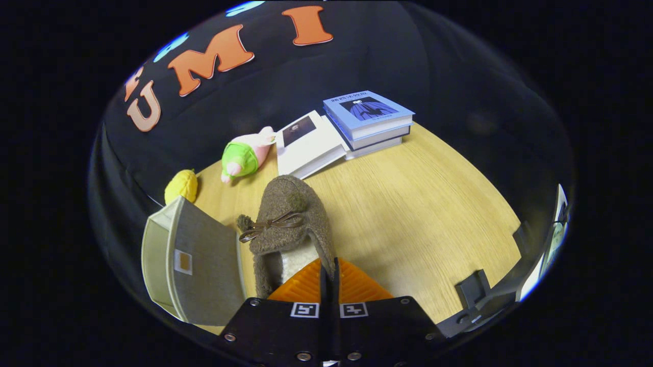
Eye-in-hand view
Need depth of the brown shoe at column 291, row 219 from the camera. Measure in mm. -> 153 mm
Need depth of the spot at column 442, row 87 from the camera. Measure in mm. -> 497 mm
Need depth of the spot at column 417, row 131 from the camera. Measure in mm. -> 447 mm
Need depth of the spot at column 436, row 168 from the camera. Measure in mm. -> 330 mm
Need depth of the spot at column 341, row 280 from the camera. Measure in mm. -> 101 mm
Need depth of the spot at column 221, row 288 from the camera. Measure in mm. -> 181 mm
